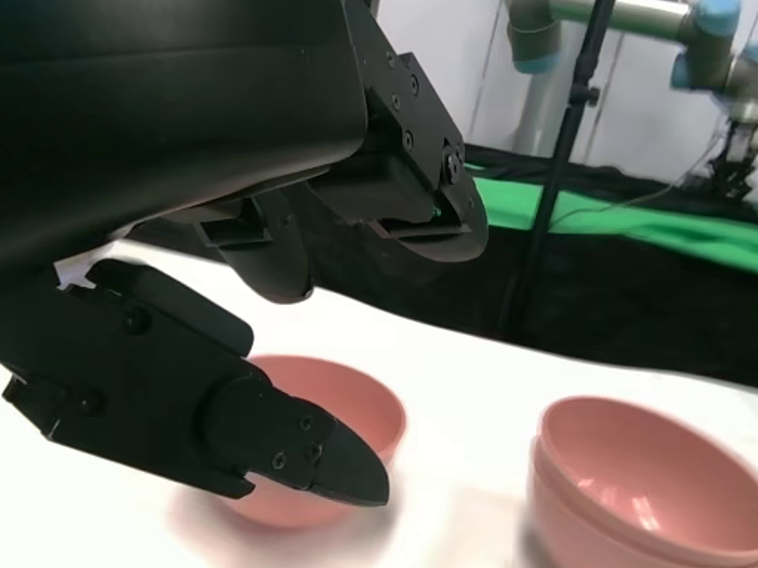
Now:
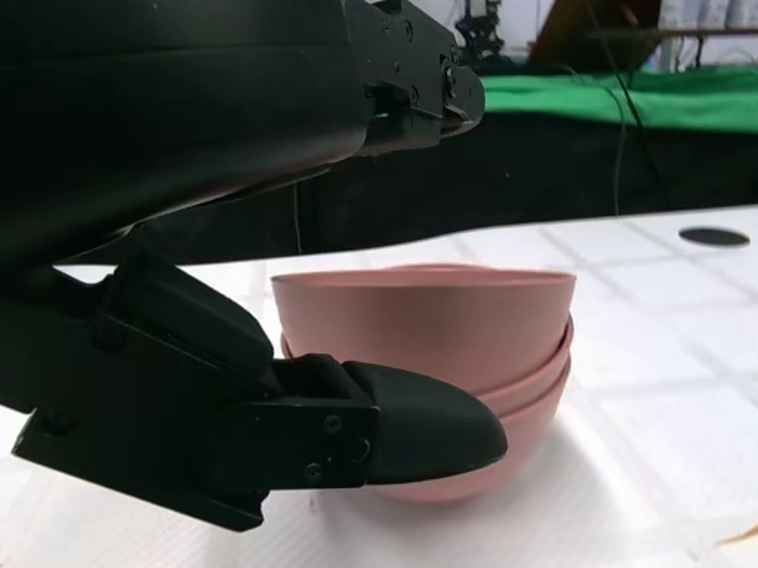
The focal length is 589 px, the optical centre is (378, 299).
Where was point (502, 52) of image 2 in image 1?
[747, 197]
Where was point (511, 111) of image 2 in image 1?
[743, 268]
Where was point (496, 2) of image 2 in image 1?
[757, 150]
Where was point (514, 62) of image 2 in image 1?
[757, 211]
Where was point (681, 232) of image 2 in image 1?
out of view
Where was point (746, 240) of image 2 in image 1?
out of view
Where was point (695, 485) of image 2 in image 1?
out of view
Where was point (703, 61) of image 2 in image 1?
out of view
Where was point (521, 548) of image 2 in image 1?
out of view
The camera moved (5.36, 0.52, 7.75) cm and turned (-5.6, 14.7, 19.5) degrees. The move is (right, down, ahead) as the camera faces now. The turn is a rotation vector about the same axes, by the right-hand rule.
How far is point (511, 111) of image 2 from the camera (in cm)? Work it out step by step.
Same point in image 1: (743, 268)
Lens distortion: small
Corrected for the turn = (743, 268) rotated by (5.6, -14.7, -19.5) degrees = (529, 131)
Shift in y = 131 − 111 = 20 px
Pixels from centre = 131 − 299 = -168 px
Depth = (focal length × move down − pixels from centre × move ahead) ÷ shift = (589 × 0.52 − (-168) × 7.75) ÷ 20 = (306.28 − (-1302)) ÷ 20 = 1608.28 ÷ 20 = 80.4 cm
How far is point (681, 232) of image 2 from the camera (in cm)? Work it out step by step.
Same point in image 1: out of view, so can't triangulate
Depth by eye ≈ 54.6 cm
